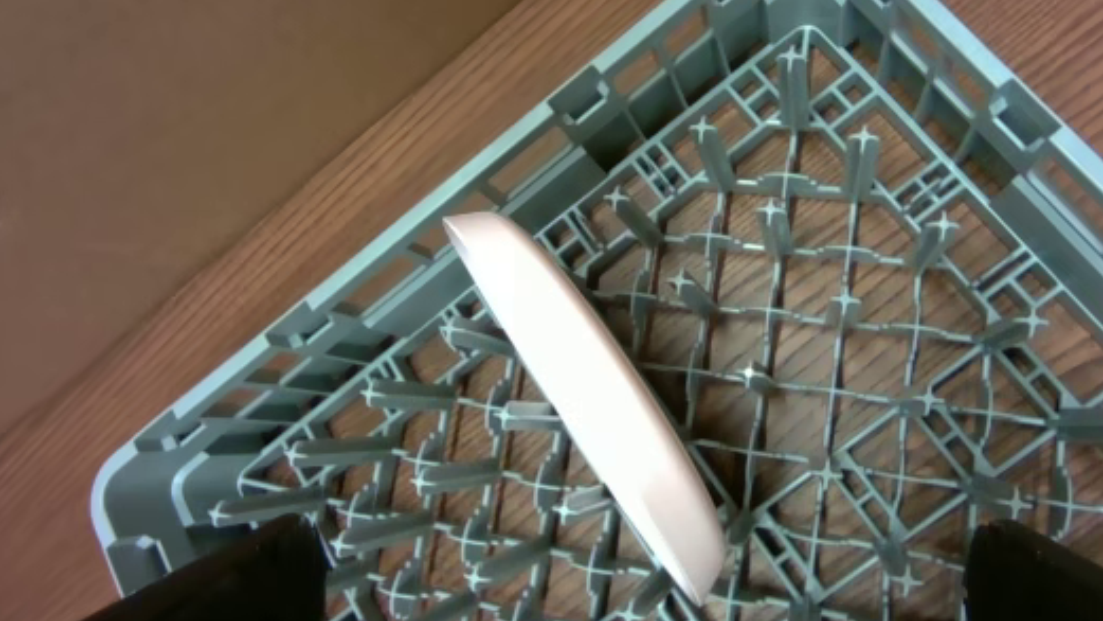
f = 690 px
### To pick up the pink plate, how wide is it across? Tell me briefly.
Somewhere near 2.7 cm.

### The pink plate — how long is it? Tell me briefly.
Looks like 14.7 cm.

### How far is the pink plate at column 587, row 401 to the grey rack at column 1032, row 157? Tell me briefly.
Approximately 22.7 cm.

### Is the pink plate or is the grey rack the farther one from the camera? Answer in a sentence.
The grey rack lies farther out.

